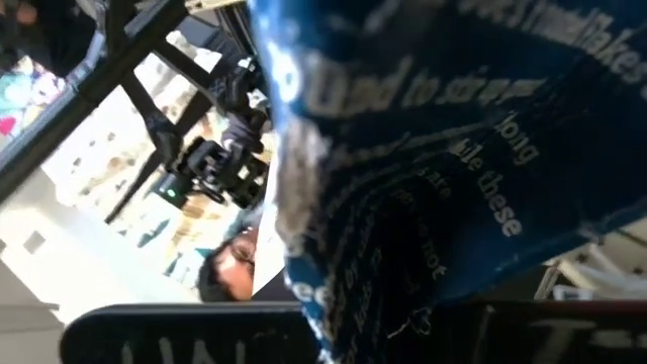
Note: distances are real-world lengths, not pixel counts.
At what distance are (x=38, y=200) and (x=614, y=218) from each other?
3270mm

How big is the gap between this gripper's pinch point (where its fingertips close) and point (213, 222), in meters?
2.503

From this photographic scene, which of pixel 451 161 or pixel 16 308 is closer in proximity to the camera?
pixel 451 161

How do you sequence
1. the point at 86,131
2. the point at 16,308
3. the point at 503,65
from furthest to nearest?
1. the point at 86,131
2. the point at 16,308
3. the point at 503,65

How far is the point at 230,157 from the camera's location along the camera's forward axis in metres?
0.635

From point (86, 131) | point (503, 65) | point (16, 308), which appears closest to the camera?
point (503, 65)

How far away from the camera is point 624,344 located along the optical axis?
0.038 m

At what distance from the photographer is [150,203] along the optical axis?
247.2 centimetres

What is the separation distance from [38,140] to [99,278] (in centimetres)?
237.6

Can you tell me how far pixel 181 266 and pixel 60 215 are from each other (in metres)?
1.011

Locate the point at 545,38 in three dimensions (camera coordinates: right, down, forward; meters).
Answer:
(0.041, -0.026, 0.060)

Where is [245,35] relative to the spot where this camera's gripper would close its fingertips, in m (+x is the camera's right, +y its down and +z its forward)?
(-0.173, -0.328, 0.584)

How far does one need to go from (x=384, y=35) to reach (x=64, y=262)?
3.040 metres

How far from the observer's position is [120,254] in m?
2.370

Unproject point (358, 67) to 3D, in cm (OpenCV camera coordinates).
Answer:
(0.5, -1.7, 4.7)

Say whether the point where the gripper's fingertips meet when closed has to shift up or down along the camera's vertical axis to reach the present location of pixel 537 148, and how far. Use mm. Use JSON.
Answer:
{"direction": "up", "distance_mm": 26}

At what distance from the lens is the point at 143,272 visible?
235.7 centimetres

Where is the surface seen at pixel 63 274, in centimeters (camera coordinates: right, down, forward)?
(-186.1, 66.6, 233.6)

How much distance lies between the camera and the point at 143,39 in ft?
1.542

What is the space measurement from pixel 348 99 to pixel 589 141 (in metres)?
0.056

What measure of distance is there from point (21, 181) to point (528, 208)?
557mm

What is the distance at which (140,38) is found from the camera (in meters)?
0.467

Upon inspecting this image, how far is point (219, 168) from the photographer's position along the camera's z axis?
2.034 feet

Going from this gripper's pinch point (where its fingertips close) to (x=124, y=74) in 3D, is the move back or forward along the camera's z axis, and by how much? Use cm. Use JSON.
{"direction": "forward", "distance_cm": 36.4}

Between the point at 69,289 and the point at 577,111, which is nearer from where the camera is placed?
the point at 577,111

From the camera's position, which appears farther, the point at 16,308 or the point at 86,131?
the point at 86,131

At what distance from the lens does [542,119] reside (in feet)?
0.235
